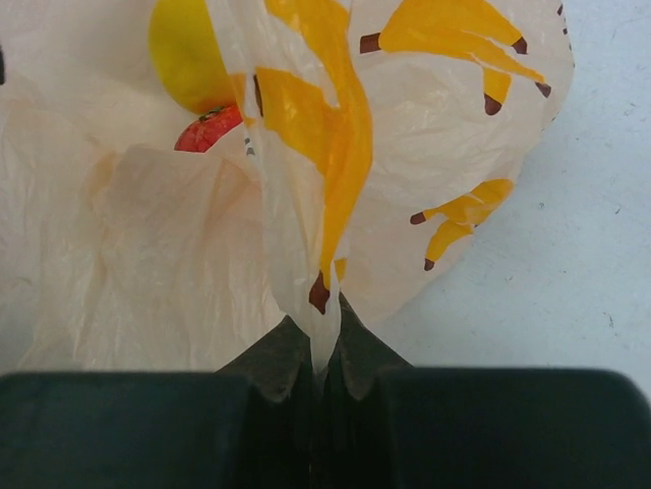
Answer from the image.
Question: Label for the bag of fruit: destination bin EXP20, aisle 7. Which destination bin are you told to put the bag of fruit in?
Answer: The bag of fruit should go in bin EXP20.

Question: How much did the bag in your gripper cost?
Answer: I can't tell from the photo how much the bag cost.

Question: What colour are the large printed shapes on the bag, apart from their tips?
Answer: They are yellow-orange.

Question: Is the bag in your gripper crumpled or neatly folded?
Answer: The bag is crumpled.

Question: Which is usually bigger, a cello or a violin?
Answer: A cello.

Question: At what distance from the camera does the bag located at 157,255 appear? [millimetres] No need to be exact. Digits only.
Answer: 230

Question: Checking: how far is the red fruit located at 208,129 from my camera right now? [millimetres] No need to be exact. Digits only.
Answer: 213

